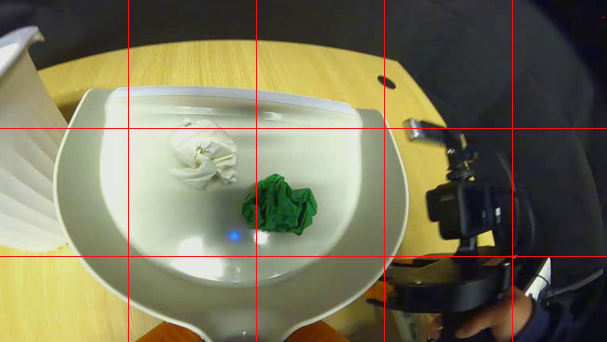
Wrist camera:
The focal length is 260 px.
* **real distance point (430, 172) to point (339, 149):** 47.9 cm
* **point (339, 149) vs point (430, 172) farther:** Point (430, 172)
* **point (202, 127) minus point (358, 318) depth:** -14.4 cm
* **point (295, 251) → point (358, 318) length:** 23.8 cm
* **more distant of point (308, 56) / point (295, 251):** Point (308, 56)
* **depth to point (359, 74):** 64.7 cm
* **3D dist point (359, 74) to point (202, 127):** 61.3 cm
